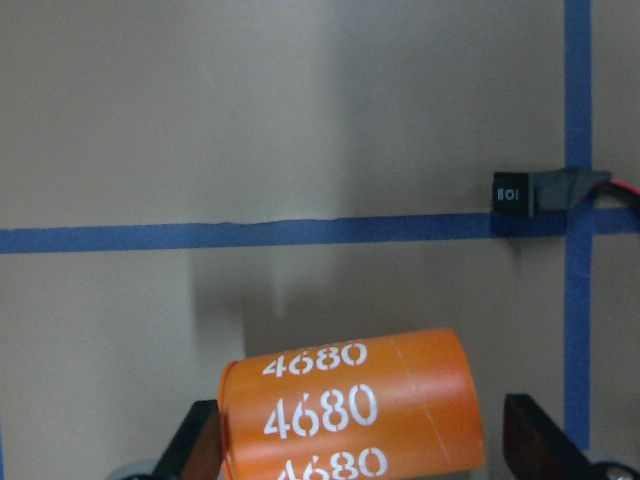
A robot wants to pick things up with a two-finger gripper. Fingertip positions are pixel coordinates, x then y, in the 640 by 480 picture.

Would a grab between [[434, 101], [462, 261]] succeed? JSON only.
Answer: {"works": false, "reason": "misses"}

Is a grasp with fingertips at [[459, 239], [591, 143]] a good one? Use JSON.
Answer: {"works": false, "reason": "slips"}

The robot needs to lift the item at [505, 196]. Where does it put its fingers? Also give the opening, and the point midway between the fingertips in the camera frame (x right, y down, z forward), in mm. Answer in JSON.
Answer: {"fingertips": [[541, 244], [543, 141]], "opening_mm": 38, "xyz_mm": [81, -18, 171]}

